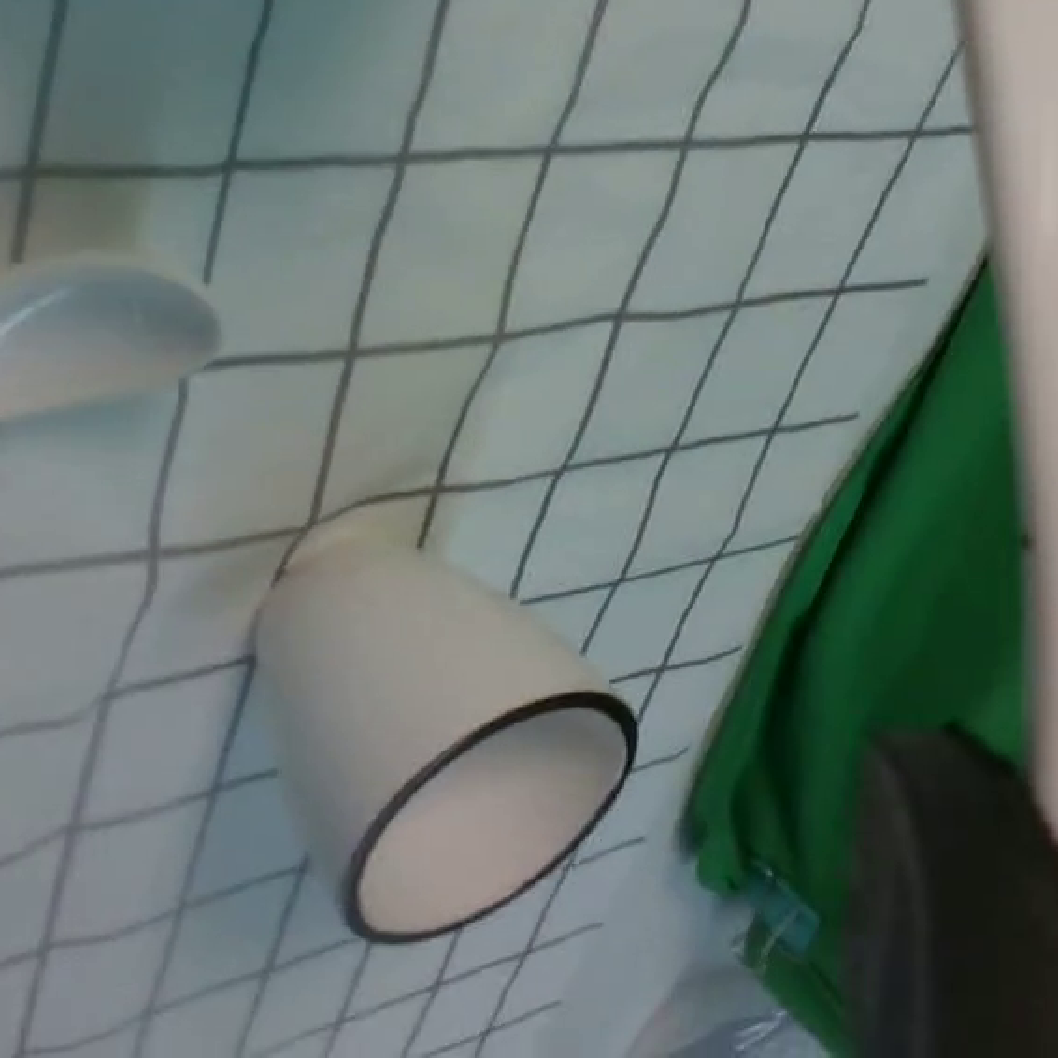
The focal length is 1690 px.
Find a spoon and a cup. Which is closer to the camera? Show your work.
Spoon: at (85, 331), depth ≈ 31.3 cm
Cup: at (451, 724), depth ≈ 34.8 cm
Compare the depths: 31.3 < 34.8
Closer: spoon
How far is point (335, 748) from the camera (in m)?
0.363
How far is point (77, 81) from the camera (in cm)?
29.7
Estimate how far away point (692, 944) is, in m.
0.688
